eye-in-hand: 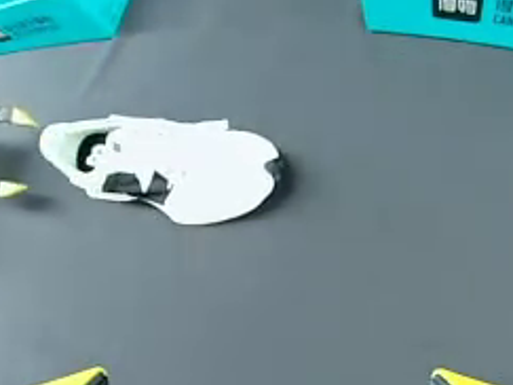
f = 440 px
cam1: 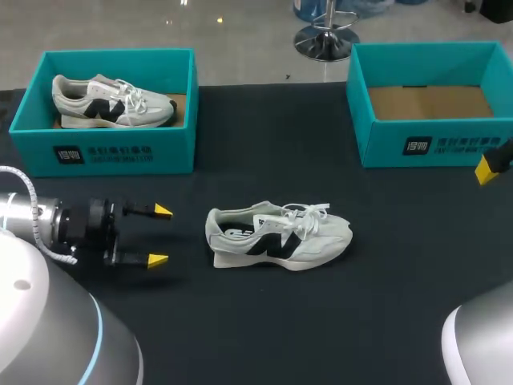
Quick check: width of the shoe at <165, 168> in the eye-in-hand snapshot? About 10.1 centimeters.
